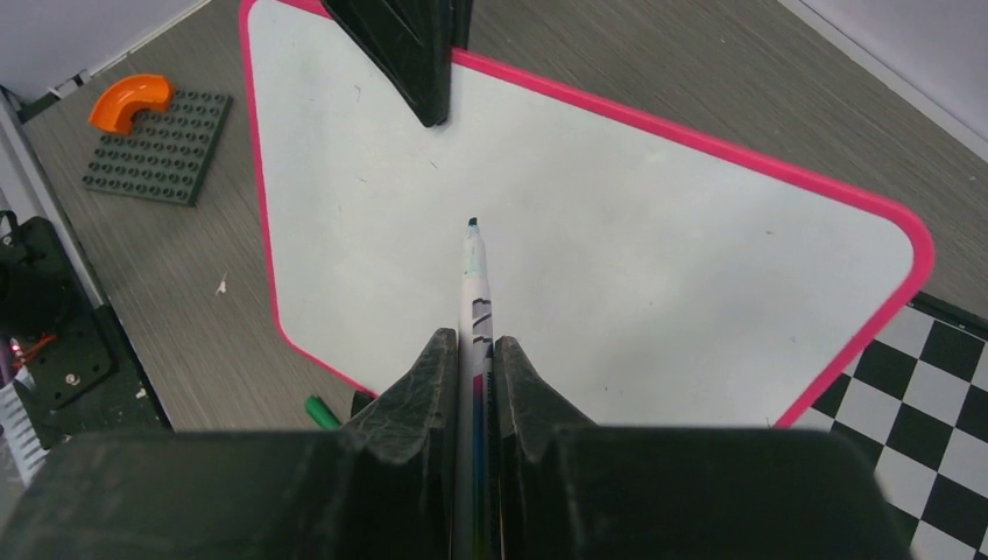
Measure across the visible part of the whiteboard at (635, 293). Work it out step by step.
Actual size ≈ 34.2 cm
Opposite edges: (257, 167), (845, 363)
Size in pixels = √((845 − 257)² + (363 − 167)²) = 620 px
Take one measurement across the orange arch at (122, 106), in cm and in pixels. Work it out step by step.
Actual size ≈ 8.7 cm
Opposite edges: (95, 125), (166, 79)
Size in pixels = √((166 − 95)² + (125 − 79)²) = 85 px
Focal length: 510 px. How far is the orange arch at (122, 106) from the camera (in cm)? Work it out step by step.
Distance from the camera = focal length × actual size / size in pixels = 510 × 8.7 / 85 = 52.2 cm
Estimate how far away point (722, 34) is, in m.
0.49
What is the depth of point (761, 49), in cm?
48.4
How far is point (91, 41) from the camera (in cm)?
61.1
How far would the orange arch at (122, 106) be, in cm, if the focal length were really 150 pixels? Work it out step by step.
Distance from the camera = focal length × actual size / size in pixels = 150 × 8.7 / 85 = 15.4 cm
